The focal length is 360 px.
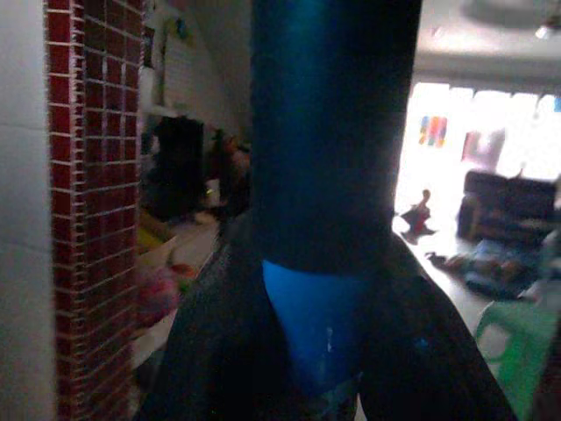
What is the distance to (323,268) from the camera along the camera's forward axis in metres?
0.061

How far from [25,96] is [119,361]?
629 mm

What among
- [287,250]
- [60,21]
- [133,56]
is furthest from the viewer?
[133,56]

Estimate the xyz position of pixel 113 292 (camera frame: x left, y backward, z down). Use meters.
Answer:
(0.383, -0.810, 0.195)

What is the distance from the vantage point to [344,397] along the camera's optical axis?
0.068m

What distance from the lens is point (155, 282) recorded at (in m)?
1.091

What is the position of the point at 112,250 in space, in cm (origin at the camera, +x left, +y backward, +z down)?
(37.5, -79.1, 9.6)

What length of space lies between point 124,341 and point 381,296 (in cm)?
96.1

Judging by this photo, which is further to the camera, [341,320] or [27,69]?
[27,69]

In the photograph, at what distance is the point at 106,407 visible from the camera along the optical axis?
0.846m

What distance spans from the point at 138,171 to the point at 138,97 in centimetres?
16.7

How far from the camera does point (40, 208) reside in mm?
717

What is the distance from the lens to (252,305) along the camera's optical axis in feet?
0.204

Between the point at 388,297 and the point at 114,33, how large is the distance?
808 millimetres

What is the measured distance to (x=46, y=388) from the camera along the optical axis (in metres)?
0.792

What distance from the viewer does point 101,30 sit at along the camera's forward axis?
66.9 centimetres

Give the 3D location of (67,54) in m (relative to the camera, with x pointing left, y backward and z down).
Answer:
(0.378, -0.628, -0.272)

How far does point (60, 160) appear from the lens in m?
0.677

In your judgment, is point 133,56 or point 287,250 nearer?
point 287,250

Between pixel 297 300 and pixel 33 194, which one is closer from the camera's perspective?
pixel 297 300

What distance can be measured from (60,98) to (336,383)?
2.470 ft

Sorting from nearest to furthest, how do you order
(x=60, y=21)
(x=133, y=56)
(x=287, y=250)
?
(x=287, y=250) → (x=60, y=21) → (x=133, y=56)
